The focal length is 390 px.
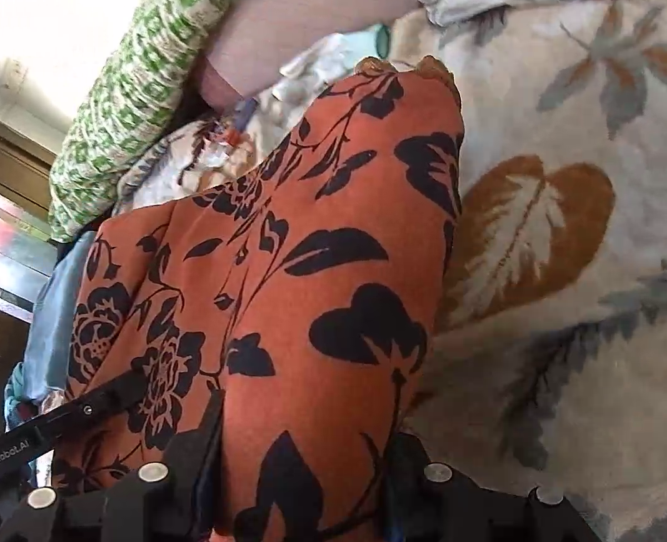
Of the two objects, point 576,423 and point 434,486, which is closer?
point 434,486

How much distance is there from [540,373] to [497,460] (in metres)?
0.048

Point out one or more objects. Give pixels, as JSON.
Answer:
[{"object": "blanket", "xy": [626, 294]}, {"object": "cloth", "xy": [301, 257]}]

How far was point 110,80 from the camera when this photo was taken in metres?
0.526

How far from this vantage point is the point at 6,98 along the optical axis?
891 mm

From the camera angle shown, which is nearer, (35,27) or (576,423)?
(576,423)

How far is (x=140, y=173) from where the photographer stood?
65.3 cm

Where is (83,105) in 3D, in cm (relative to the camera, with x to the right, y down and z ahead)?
(-49.0, -34.8, 60.5)

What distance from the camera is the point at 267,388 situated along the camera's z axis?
83 mm

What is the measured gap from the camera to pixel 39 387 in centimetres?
53.6

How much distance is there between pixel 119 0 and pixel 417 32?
0.787 meters

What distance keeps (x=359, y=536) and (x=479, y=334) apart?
153 millimetres

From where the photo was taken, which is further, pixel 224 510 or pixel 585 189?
pixel 585 189

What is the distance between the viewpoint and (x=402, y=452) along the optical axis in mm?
85

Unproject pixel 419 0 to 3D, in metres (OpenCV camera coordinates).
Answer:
(0.108, -0.309, 0.354)

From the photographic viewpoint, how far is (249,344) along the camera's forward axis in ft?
0.300

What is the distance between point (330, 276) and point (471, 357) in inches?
5.42

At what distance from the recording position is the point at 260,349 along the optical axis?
0.089m
